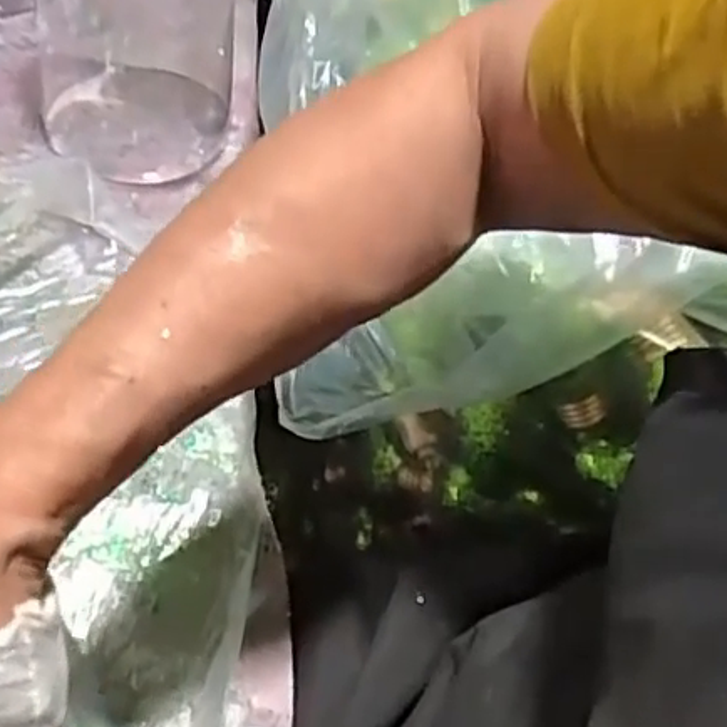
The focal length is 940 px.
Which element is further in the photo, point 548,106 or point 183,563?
point 183,563

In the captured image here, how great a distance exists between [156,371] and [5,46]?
0.529 m

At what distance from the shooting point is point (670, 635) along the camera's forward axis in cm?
18.1

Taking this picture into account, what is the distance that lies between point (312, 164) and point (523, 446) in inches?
9.45

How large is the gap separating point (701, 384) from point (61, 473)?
0.157 meters

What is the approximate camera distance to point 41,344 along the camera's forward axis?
19.90 inches

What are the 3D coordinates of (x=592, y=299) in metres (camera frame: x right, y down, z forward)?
(0.095, -0.027, 0.400)

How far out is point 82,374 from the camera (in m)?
0.248

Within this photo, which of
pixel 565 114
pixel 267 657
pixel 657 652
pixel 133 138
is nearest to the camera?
pixel 657 652

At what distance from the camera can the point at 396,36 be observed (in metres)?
0.519

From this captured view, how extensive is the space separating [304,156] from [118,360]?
3.21 inches

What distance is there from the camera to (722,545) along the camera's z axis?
7.12 inches

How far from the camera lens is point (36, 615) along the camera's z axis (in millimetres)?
239

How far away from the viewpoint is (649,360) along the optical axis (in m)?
0.420

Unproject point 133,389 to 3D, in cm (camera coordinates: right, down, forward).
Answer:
(-6.2, 0.7, 25.0)

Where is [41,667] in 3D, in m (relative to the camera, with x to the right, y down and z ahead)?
(-0.084, 0.079, 0.242)

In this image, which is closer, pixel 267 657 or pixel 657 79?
pixel 657 79

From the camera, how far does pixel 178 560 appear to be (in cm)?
44.3

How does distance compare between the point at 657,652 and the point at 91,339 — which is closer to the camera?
the point at 657,652

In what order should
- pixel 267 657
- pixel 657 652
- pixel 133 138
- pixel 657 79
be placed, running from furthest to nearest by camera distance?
pixel 133 138 > pixel 267 657 > pixel 657 79 > pixel 657 652

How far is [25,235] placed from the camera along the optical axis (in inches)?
22.00

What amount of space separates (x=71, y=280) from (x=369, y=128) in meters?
0.318

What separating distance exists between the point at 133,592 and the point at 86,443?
0.683ft
